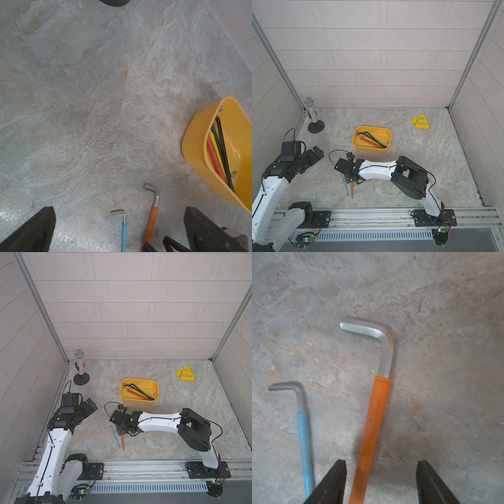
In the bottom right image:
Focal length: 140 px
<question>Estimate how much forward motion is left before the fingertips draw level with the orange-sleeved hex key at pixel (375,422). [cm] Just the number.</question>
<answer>1.4</answer>
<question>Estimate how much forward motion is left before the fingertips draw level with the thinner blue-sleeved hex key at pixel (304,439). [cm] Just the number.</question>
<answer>2.0</answer>
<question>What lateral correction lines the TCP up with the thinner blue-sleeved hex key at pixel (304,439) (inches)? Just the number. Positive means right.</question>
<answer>-2.5</answer>
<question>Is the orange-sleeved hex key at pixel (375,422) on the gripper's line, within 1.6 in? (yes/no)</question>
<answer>Yes</answer>
